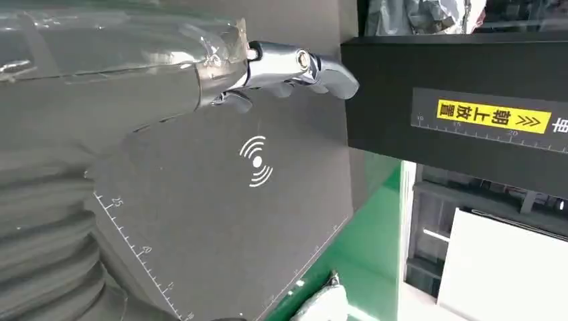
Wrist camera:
Question: Let me know the depth of the point at x=257, y=36. No need to be exact.
Answer: 259 millimeters

Question: Is the point at x=225, y=109 nearer than 200 millimeters to the camera or not? Write 1 for yes and 0 for no.
Answer: 0

Question: How far from the camera would you say the point at x=205, y=113 is? No need to be exact.
Answer: 239 millimeters

Question: how far the point at x=205, y=113 from the point at x=225, y=109
No need to be exact.
Answer: 20 millimeters

